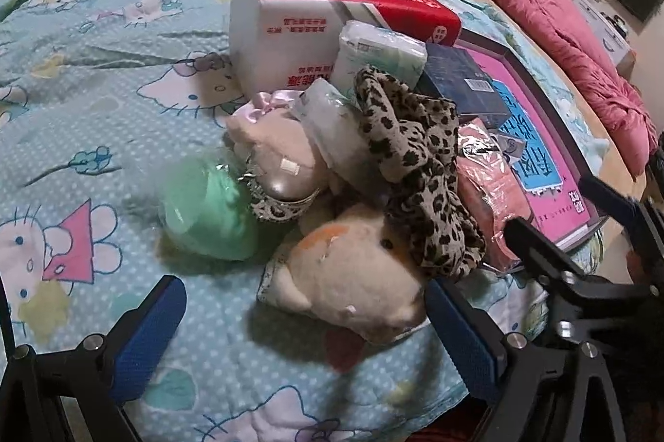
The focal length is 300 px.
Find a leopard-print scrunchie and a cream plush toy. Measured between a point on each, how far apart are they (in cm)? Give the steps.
Leopard-print scrunchie: pixel (446, 231), depth ≈ 10.5 cm
Cream plush toy: pixel (352, 273), depth ≈ 10.5 cm
Offset in the image plane ≈ 4.0 cm
Depth offset = 10.5 - 10.5 = 0.0 cm
Straight-line distance = √(offset in the image plane² + depth offset²) = √(4.0² + 0.0²) = 4.0 cm
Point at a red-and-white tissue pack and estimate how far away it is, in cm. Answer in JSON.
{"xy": [286, 18], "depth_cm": 15.6}
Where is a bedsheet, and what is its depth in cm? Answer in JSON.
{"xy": [81, 76], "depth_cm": 18.1}
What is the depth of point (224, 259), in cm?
14.8
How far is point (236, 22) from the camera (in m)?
0.19
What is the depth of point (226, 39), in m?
0.24
